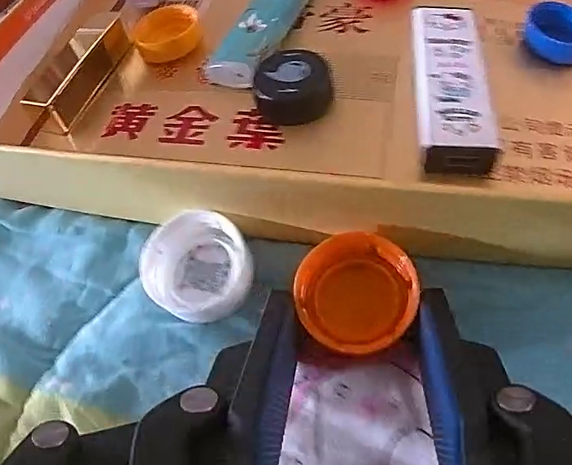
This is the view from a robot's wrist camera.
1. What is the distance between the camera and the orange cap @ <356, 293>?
12.4 cm
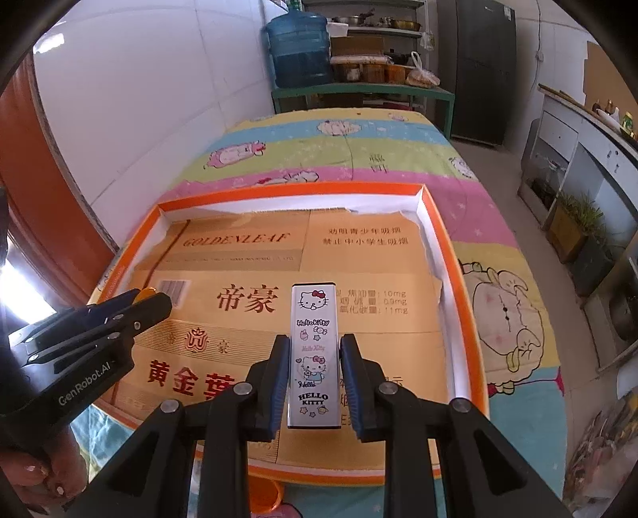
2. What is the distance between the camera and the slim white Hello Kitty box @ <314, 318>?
12.6 cm
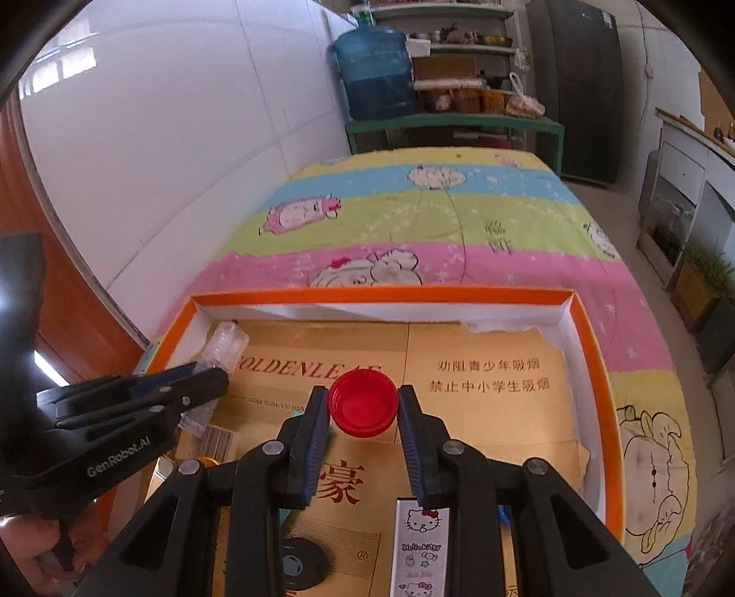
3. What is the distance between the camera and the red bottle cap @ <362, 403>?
11.9 cm
